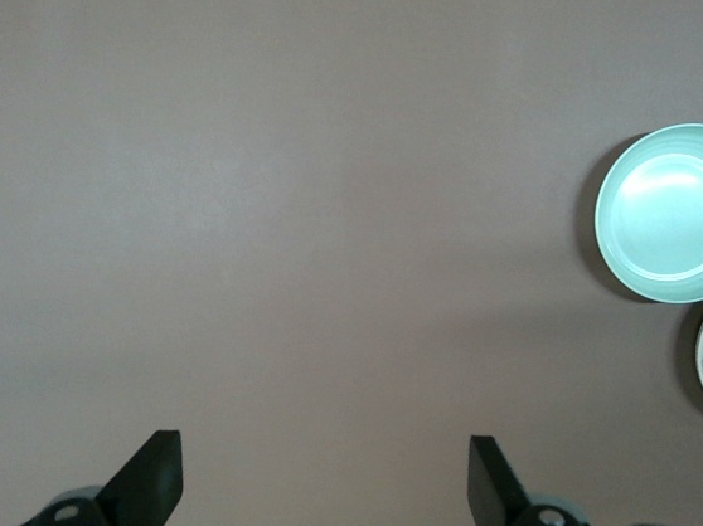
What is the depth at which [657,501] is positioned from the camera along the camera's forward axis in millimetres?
593

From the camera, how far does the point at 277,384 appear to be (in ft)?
1.95

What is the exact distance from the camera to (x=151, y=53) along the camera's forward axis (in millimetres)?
560

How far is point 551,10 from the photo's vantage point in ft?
1.78

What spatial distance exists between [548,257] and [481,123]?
6.81 inches

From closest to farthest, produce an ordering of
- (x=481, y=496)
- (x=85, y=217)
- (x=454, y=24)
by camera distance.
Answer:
1. (x=481, y=496)
2. (x=454, y=24)
3. (x=85, y=217)

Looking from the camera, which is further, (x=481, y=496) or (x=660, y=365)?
(x=660, y=365)

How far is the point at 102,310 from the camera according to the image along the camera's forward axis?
1.943 feet

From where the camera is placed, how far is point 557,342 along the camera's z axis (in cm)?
57.8

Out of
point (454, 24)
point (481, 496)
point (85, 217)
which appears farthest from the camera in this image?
point (85, 217)

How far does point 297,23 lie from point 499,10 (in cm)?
22.5

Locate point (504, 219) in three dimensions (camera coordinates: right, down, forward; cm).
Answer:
(17.8, -5.0, 56.6)

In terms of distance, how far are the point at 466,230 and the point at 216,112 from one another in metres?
0.32

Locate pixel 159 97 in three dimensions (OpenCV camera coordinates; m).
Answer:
(-0.220, -0.190, 0.565)

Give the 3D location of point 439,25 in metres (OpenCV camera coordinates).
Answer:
(0.098, -0.265, 0.547)

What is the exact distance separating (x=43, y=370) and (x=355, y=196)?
0.44 meters

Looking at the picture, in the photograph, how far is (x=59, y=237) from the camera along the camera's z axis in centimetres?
58.5

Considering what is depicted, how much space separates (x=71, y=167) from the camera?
57.6 cm

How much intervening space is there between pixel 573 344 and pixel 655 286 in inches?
4.42

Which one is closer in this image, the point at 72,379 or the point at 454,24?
the point at 454,24

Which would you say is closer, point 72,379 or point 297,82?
point 297,82

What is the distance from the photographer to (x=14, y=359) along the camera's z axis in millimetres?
602

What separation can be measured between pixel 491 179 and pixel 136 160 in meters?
0.41
